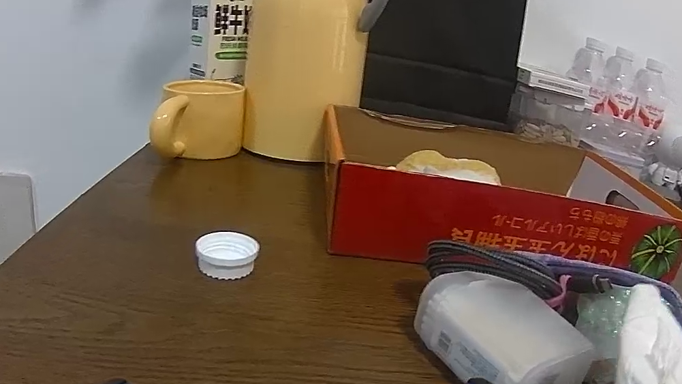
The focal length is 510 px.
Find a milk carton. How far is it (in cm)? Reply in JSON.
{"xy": [219, 20], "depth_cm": 57.9}
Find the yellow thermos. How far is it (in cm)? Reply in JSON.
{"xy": [311, 40], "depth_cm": 51.0}
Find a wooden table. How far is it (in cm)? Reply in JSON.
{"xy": [233, 361], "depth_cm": 25.7}
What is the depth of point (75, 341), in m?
0.255
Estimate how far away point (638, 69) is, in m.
0.690
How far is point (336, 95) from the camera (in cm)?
54.4
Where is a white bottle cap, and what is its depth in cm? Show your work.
Pixel: (226, 254)
Opposite edges: (195, 255), (257, 255)
Span in pixels = 257 − 195 = 62 px
Real span ≈ 4.1 cm
Depth = focal length × real span ÷ span in pixels = 510 × 4.1 ÷ 62 = 33.7 cm
